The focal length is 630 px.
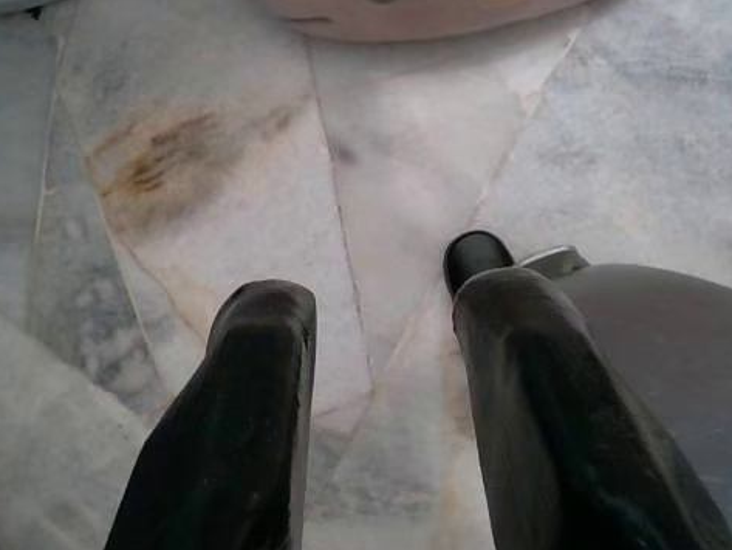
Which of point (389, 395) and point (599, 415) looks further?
point (389, 395)

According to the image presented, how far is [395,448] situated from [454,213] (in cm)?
24.6

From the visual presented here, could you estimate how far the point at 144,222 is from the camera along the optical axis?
652mm

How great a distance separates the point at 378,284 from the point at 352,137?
14.9cm

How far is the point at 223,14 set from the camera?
2.066 ft

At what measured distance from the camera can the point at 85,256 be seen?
0.660m

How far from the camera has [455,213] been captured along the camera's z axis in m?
0.623

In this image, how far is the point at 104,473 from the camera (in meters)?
0.677

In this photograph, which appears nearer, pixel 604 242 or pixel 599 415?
pixel 599 415

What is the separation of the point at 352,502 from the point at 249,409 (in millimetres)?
632

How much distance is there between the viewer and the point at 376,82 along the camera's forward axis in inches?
24.40

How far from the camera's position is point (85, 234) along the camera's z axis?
0.659 metres

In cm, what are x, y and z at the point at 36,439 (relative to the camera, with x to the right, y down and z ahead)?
(-36.3, 18.1, 68.0)

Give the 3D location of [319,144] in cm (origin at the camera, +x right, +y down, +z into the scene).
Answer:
(-4.7, -13.1, 63.0)

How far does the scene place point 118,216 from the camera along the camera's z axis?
0.654m

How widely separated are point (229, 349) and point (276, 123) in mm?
587

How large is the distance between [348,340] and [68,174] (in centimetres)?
34.6

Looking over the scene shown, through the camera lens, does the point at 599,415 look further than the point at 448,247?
No

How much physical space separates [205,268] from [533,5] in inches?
15.67

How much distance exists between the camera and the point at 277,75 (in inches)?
24.75

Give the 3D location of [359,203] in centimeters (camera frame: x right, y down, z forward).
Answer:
(-0.6, -7.1, 63.1)
